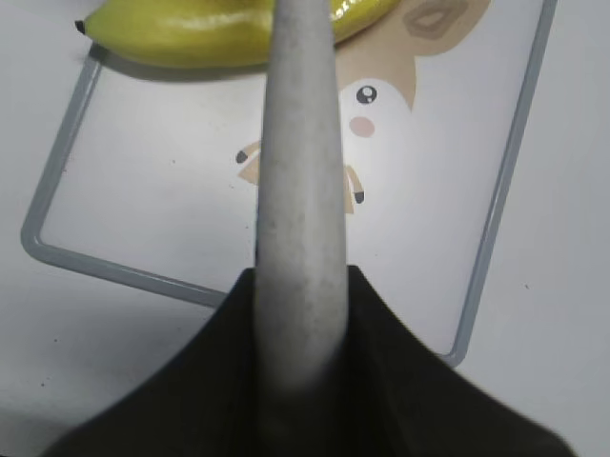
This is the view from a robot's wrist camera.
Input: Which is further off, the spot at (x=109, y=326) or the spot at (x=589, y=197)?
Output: spot at (x=589, y=197)
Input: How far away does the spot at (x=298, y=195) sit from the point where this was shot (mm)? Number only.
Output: 92
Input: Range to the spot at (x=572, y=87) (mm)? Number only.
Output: 263
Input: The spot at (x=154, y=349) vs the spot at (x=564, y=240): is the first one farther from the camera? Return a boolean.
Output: false
